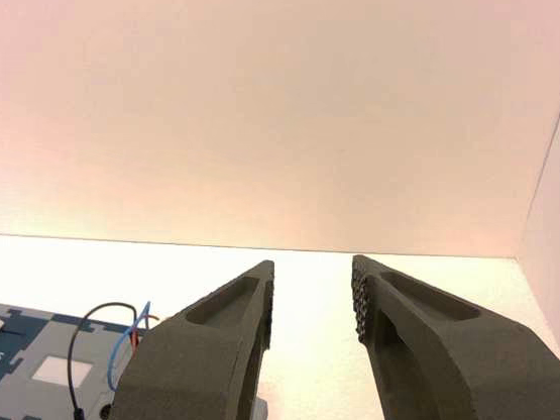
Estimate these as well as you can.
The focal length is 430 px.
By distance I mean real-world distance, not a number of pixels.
Tell me how far it is between the spot at (x=376, y=327) and the spot at (x=127, y=397).

About 7.0 centimetres.

Okay, how far behind the spot at (x=532, y=415) does the spot at (x=504, y=90) sit?

About 42.0 centimetres.

Of the spot at (x=477, y=197) and the spot at (x=127, y=397), which one is farther from the camera?

The spot at (x=477, y=197).

What distance separates the spot at (x=376, y=327) from the camera?

About 11.8 centimetres.

The spot at (x=532, y=415) is how far from the spot at (x=283, y=349)?

About 45.9 centimetres.

In this picture, how far from the camera is the spot at (x=33, y=41)?

About 52.3 centimetres.

